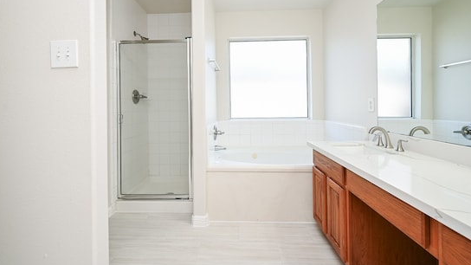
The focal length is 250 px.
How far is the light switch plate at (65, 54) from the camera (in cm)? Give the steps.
Endpoints: (64, 40), (64, 68)
Real span ≈ 12.9 cm
Span in pixels = 68 − 40 = 28 px
Depth = focal length × real span ÷ span in pixels = 250 × 12.9 ÷ 28 = 115.2 cm
